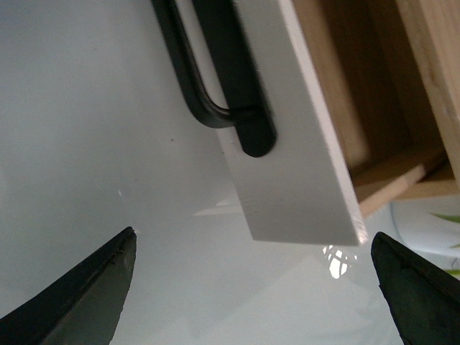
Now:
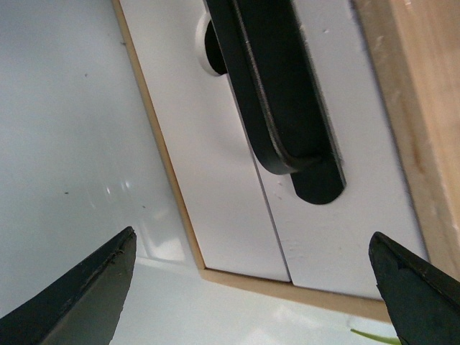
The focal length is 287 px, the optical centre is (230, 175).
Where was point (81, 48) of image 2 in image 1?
hidden
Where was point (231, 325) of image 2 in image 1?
[289, 250]
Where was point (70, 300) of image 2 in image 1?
on the gripper
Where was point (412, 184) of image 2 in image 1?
[430, 95]
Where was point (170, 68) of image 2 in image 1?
hidden
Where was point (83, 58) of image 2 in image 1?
hidden
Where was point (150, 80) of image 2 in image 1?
hidden
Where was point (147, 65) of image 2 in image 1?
hidden
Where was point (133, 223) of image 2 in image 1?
[216, 165]
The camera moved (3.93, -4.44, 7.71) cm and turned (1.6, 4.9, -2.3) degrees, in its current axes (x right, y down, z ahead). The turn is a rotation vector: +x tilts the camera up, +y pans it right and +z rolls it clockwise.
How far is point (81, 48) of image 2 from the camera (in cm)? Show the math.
Same point in image 1: hidden, so can't triangulate
Depth ≈ 23.6 cm
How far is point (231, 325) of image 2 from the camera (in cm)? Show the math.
Same point in image 1: (289, 250)
Lens distortion: small
With the camera's turn undone = (289, 250) rotated by (-1.6, -4.9, 2.3) degrees = (261, 259)
Parallax in y = 259 - 325 = -66 px
Pixels from centre = 259 - 175 = 84 px
Depth = (focal length · move down - pixels from centre · move ahead) / parallax = (287 · (-4.44) - 84 · 7.71) / (-66) = (-1274.28 - 647.64) / (-66) = -1921.92 / (-66) = 29.1 cm
